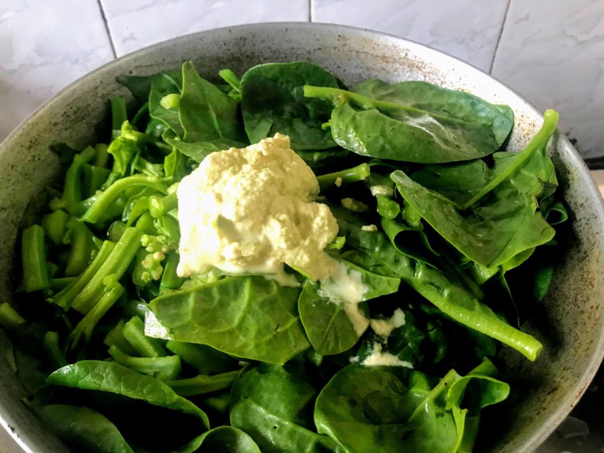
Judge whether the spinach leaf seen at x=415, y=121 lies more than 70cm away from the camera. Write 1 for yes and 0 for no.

0

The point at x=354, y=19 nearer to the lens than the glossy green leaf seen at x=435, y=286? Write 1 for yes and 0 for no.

0

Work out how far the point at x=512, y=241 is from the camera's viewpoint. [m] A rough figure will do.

0.35m

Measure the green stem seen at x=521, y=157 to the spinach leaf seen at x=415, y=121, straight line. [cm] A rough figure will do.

5cm

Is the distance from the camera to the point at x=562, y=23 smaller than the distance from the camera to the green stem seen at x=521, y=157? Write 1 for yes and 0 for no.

0

